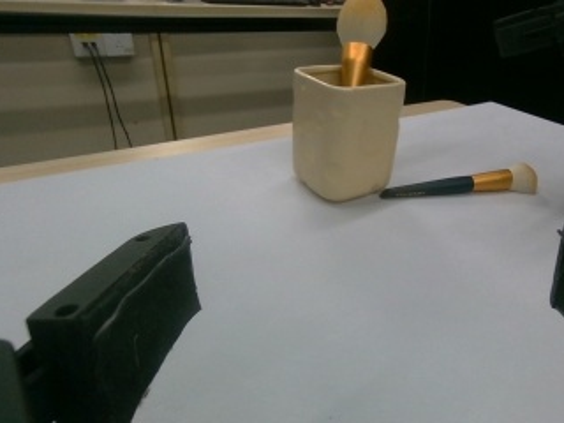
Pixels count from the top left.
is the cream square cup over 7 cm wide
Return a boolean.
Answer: True
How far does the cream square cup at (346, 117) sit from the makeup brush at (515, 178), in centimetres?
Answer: Approx. 20.4 cm
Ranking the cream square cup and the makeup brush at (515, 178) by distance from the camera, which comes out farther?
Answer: The makeup brush
